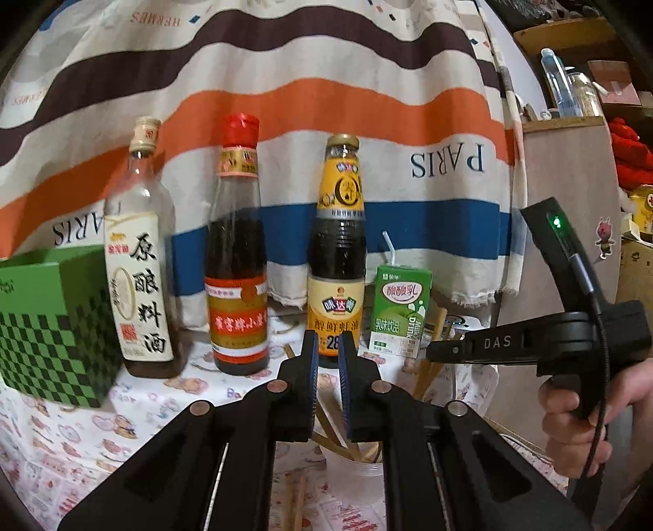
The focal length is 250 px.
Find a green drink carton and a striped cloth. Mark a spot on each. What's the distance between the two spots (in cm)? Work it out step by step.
Green drink carton: at (402, 290), depth ≈ 28.0 cm
Striped cloth: at (411, 76), depth ≈ 26.2 cm
Offset across the image ≈ 30.2 cm
Depth offset = 28.0 - 26.2 = 1.8 cm
Straight-line distance = sqrt(offset across the image^2 + depth offset^2) = sqrt(30.2^2 + 1.8^2) = 30.3 cm
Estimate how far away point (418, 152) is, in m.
0.297
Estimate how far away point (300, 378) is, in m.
0.087
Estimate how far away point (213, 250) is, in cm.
21.4
